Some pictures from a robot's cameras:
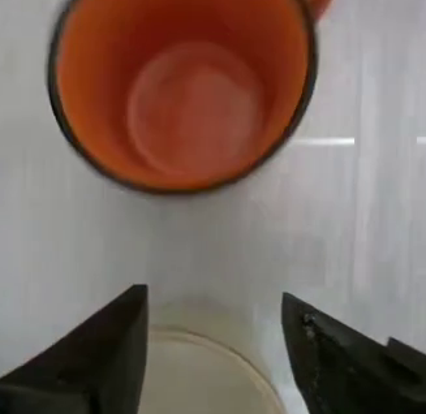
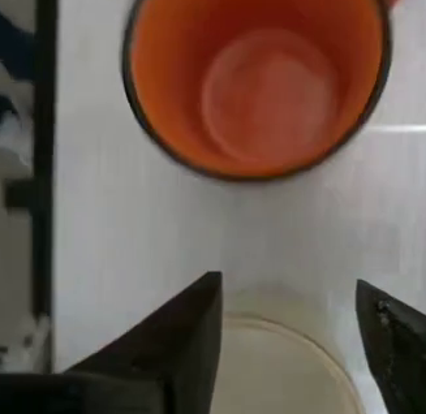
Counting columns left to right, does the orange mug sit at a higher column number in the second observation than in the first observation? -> Yes.
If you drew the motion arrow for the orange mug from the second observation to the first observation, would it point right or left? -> Left.
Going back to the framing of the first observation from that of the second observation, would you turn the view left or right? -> Right.
